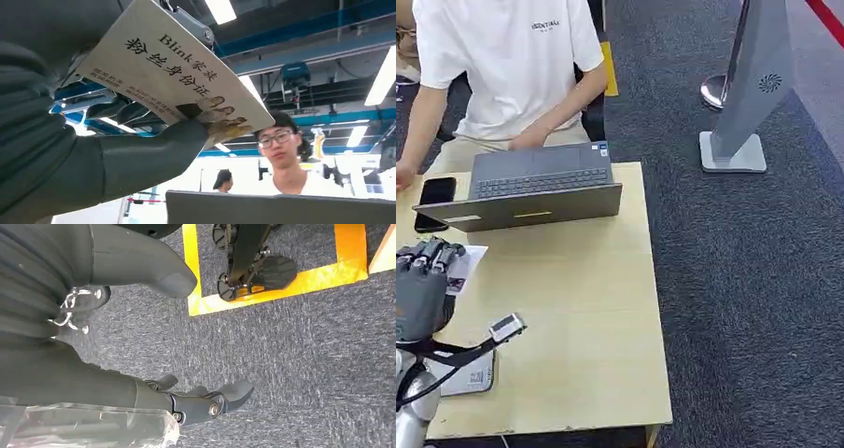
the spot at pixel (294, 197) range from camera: 7.6in
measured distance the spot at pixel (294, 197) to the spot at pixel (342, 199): 1.5in
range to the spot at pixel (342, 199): 7.1in
